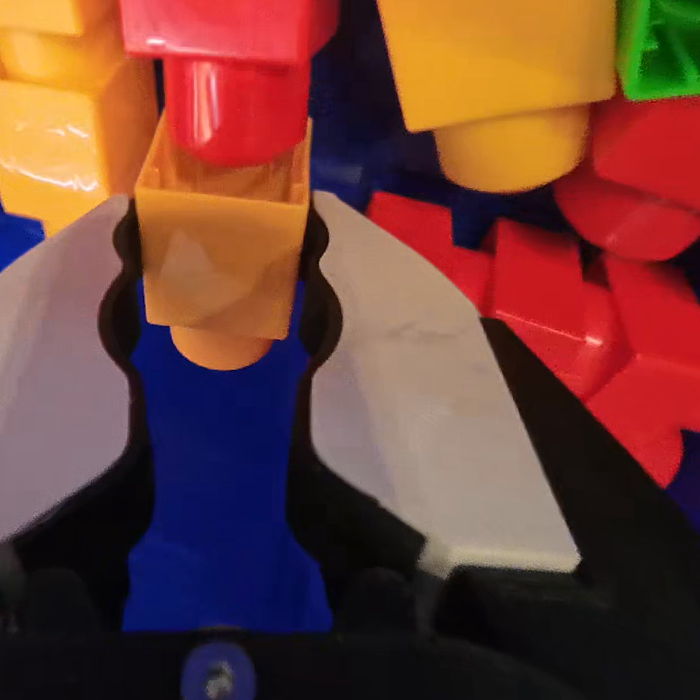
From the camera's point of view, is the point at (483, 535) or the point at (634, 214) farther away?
the point at (634, 214)

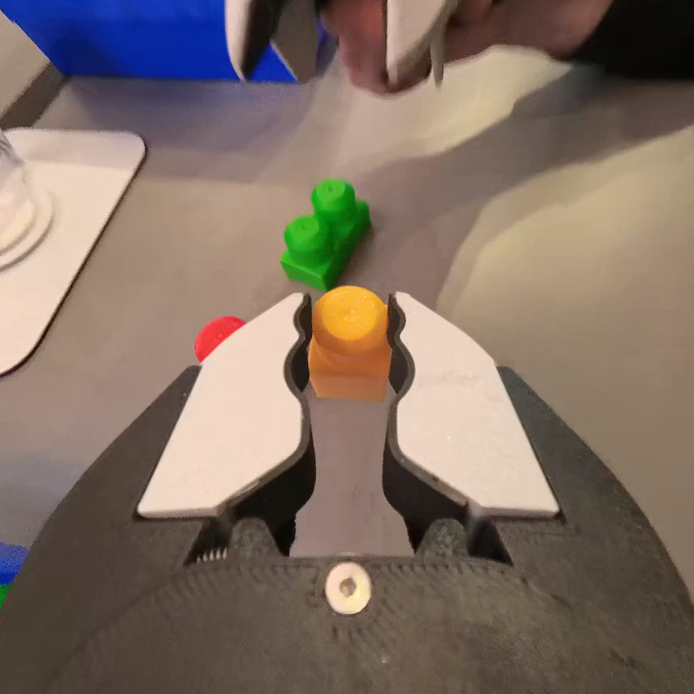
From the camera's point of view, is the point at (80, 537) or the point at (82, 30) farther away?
the point at (82, 30)

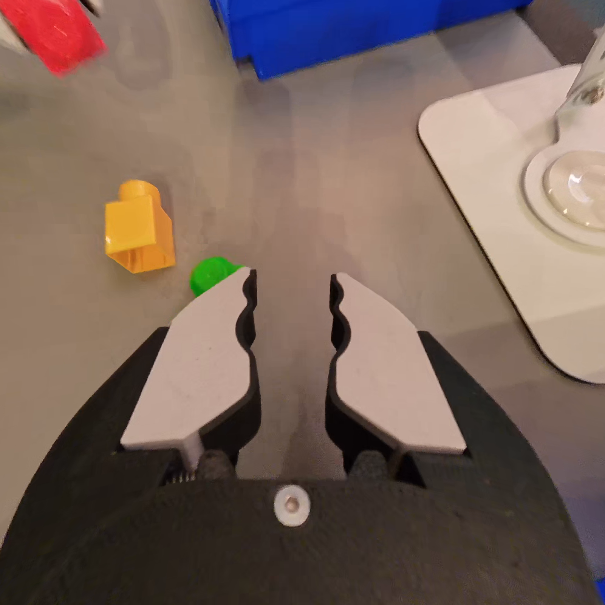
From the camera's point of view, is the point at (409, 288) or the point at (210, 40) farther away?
the point at (210, 40)

